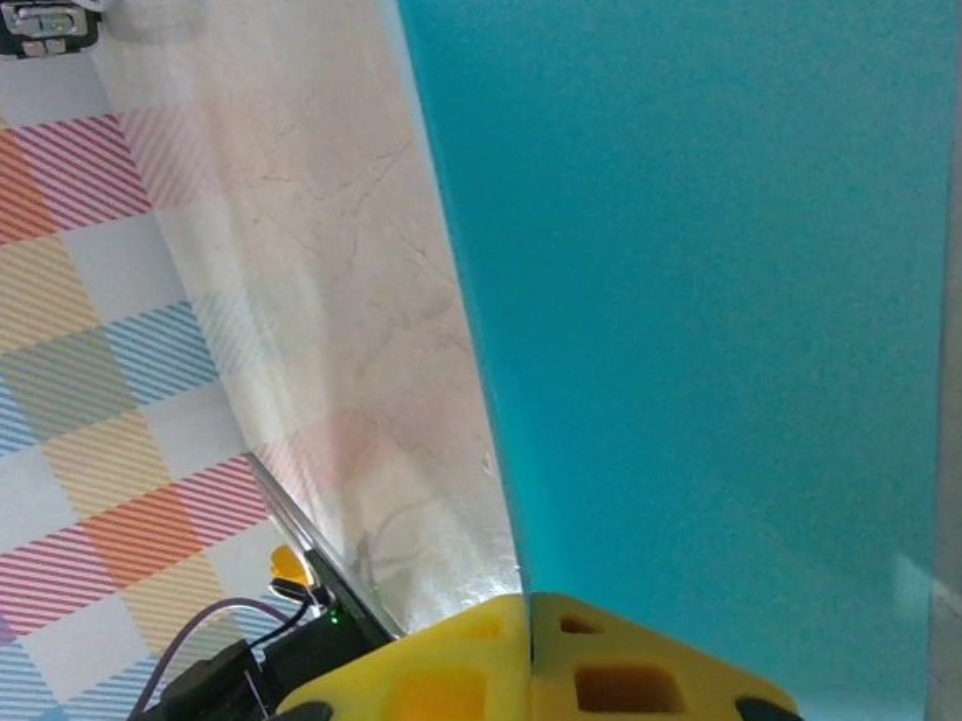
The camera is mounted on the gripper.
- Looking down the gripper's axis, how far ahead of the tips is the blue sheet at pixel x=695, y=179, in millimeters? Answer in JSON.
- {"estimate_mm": 24}
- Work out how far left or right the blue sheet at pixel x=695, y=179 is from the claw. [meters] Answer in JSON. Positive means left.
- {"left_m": -0.022}
